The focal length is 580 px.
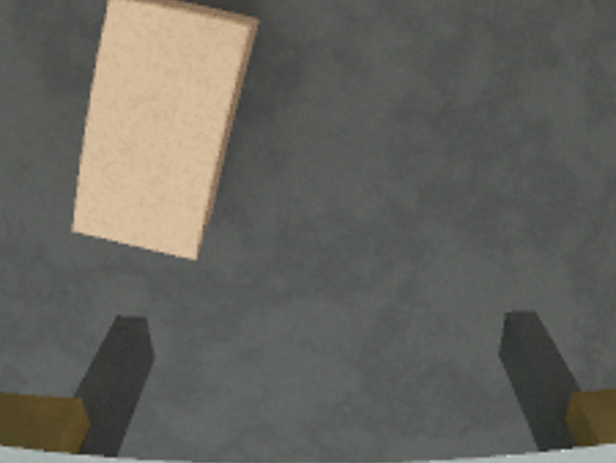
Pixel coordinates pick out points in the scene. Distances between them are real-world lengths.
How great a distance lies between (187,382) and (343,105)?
134 millimetres

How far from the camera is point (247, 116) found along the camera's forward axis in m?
0.196

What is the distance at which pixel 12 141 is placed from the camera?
0.196 m

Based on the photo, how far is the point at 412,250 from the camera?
8.60 inches

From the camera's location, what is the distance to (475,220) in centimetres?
21.4

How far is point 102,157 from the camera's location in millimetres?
156

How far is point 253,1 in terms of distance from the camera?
7.12 inches

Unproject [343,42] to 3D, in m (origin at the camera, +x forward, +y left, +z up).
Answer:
(0.187, -0.012, 0.064)

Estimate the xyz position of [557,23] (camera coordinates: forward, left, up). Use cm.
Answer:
(18.5, -8.9, 7.6)

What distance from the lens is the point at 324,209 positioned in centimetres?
21.1

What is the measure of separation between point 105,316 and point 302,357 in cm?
8.4

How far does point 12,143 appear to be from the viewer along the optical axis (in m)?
0.196
